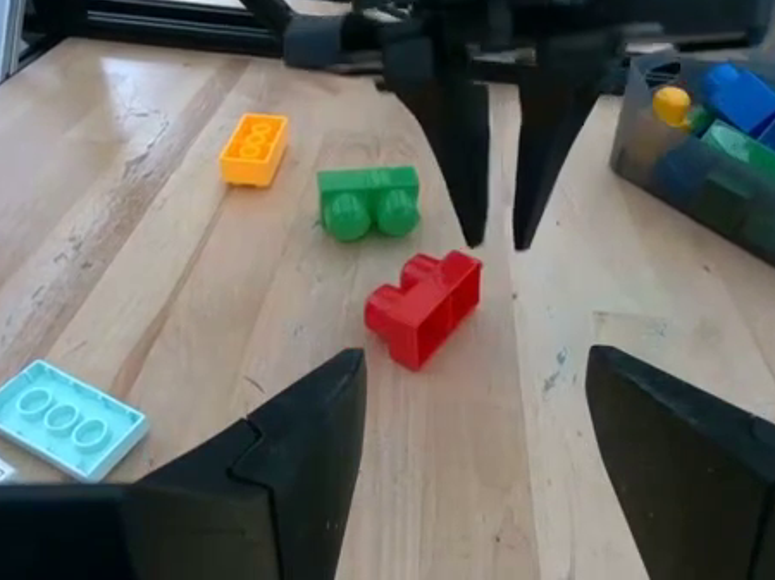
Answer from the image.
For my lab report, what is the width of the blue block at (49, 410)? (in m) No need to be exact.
about 0.03 meters

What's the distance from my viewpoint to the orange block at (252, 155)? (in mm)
about 375 millimeters

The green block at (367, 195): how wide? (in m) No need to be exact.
about 0.04 meters

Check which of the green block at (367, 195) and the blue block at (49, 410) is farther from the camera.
the green block

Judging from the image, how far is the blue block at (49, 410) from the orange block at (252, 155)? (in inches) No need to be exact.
about 8 inches

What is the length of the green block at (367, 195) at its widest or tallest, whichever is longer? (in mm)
about 59 millimeters

